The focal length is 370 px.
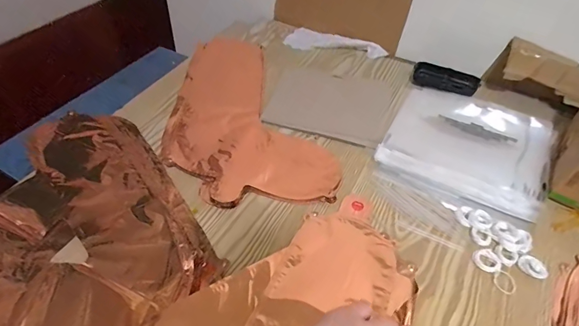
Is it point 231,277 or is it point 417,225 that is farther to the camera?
point 417,225

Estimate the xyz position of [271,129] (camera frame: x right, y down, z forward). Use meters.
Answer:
(-0.031, -0.054, 0.594)

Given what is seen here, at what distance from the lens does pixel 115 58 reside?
104.9cm

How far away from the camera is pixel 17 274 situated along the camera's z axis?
39.1 cm

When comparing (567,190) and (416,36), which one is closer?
(567,190)

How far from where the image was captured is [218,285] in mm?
397

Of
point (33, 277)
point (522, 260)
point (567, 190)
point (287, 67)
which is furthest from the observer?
point (287, 67)

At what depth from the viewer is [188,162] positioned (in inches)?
20.66

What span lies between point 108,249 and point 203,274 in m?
0.12

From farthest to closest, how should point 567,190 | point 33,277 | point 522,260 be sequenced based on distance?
point 567,190, point 522,260, point 33,277

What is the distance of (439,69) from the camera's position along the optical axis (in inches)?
27.71

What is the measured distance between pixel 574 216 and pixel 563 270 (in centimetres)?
9.6

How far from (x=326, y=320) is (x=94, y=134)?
456 millimetres

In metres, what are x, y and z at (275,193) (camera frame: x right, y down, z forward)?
(-0.020, 0.042, 0.503)

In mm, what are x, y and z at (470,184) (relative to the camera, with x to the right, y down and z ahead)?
(245, 29, 526)

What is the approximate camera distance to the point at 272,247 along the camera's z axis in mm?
441

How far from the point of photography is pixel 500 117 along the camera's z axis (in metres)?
0.64

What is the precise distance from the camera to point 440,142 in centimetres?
58.3

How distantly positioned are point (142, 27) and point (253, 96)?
2.124 feet

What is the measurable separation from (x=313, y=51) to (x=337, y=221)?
43.0 cm

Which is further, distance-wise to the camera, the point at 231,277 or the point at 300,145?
the point at 300,145

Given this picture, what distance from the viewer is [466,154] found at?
0.57 m

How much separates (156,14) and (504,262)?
1.07 m
